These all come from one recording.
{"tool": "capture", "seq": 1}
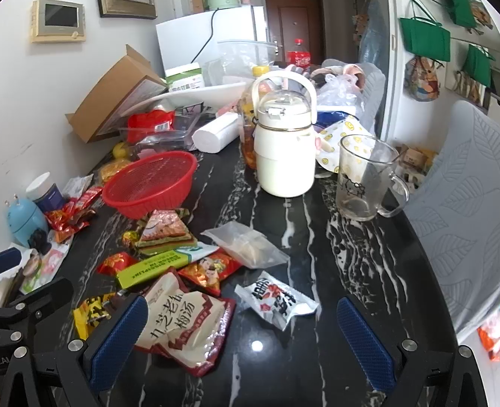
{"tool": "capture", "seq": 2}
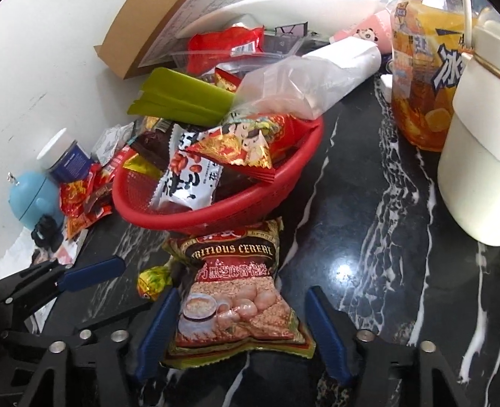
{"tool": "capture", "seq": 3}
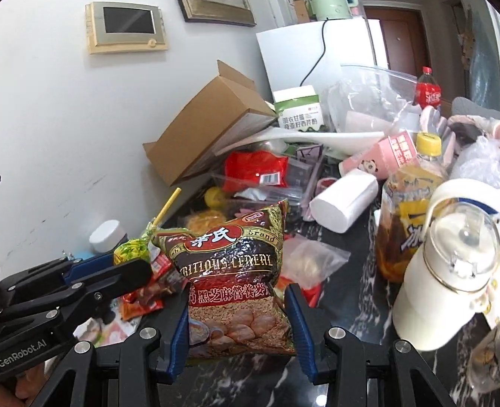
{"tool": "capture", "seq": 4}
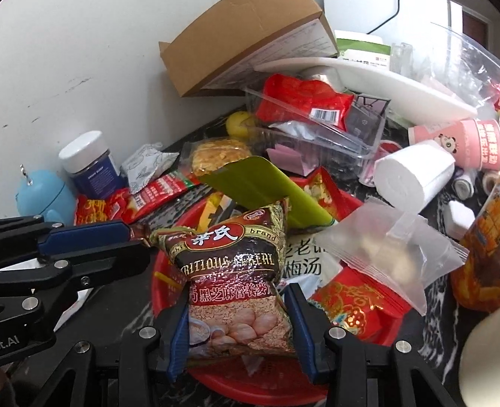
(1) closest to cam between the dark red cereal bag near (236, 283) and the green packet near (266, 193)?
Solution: the dark red cereal bag
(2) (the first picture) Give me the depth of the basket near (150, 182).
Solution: 44.0 centimetres
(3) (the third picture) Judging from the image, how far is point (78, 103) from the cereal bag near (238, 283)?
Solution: 48.7 centimetres
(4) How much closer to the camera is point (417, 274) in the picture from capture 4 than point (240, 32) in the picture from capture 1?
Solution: 74.6 centimetres
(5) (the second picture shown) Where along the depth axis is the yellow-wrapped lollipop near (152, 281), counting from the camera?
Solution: 14.2 centimetres
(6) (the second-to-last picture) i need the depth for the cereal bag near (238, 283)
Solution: 8.7 centimetres
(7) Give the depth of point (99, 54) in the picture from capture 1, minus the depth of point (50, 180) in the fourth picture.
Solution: 35.6 centimetres
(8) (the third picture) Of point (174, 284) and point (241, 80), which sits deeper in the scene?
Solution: point (241, 80)
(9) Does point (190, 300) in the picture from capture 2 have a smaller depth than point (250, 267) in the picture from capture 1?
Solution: yes
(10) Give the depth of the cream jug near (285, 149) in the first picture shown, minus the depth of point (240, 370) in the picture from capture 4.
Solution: 21.4 centimetres
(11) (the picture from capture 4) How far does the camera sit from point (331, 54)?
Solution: 36.4 centimetres
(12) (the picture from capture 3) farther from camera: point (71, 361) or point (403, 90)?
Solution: point (403, 90)
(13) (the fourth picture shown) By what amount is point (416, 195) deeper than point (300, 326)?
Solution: 13.3 centimetres
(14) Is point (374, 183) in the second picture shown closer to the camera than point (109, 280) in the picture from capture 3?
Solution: no
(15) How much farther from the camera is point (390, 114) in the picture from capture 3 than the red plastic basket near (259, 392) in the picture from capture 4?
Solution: 34.6 centimetres
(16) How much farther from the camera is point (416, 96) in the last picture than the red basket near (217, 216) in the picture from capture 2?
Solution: 14.4 centimetres
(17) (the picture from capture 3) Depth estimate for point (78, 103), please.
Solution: 33.9 centimetres
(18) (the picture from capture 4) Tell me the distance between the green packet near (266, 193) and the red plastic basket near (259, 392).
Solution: 10.9 centimetres
